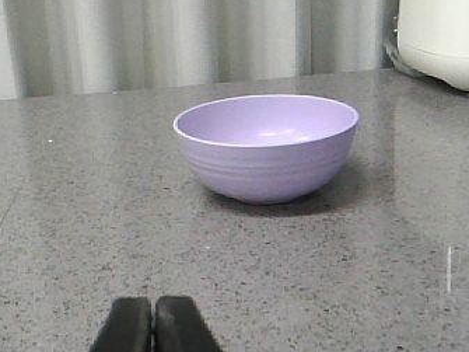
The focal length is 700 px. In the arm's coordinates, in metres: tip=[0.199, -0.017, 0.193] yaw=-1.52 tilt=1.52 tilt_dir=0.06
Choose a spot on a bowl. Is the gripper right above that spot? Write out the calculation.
Bowl: at (272, 147)
Going straight down, the gripper lands: below the picture
Offset right in the picture ≈ 0.073 m
Offset up in the picture ≈ 0.325 m
Picture right, in the arm's axes = (cos(yaw), sin(yaw)) = (cos(-1.52), sin(-1.52)) = (0.051, -0.999)
Picture up, in the arm's axes = (-sin(yaw), cos(yaw)) = (0.999, 0.051)
Move = offset right * picture right + offset up * picture up = 0.073 * (0.051, -0.999) + 0.325 * (0.999, 0.051) = (0.328, -0.056) m
Target = tip + move = (0.199, -0.017) + (0.328, -0.056) = (0.527, -0.073) m
Length of the move = sqrt(0.328^2 + (-0.056)^2) = 0.333 m
Lined up (within 0.02 m)? 0.333 >= 0.02, so no
